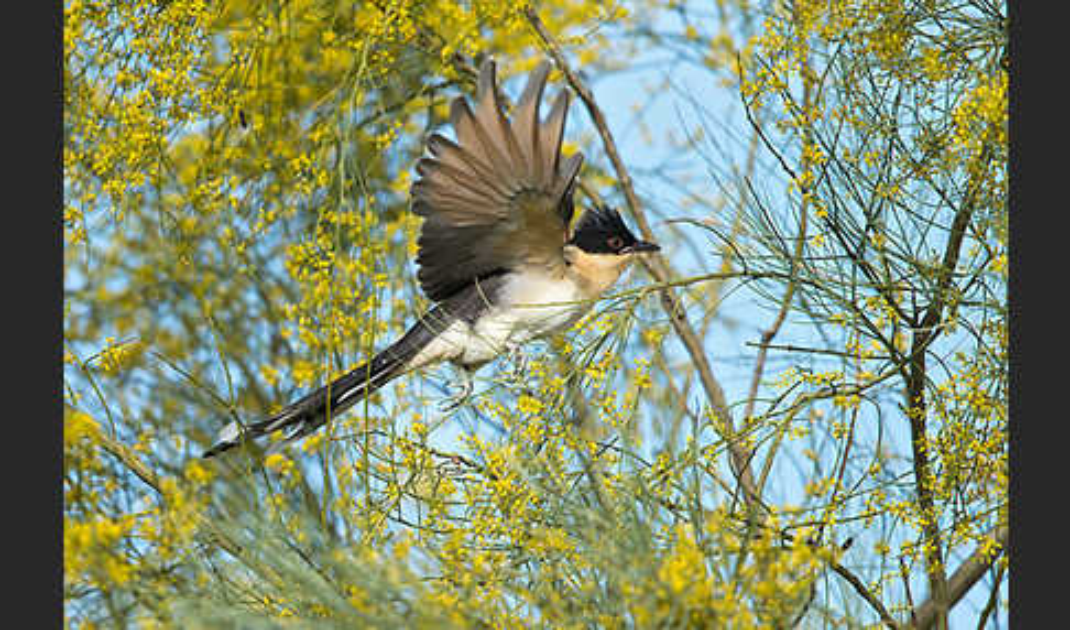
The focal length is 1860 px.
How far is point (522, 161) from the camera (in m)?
1.330
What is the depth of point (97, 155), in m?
1.373
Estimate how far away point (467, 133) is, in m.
1.302
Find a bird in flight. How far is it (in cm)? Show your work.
Pixel: (483, 254)
Edges: (276, 448), (566, 91)
Apparent span = √((566 - 276)² + (448 - 91)²) = 460 px
Actual span ≈ 35.0 cm
Depth = focal length × actual span / apparent span = 1860 × 35.0 / 460 = 141.5 cm
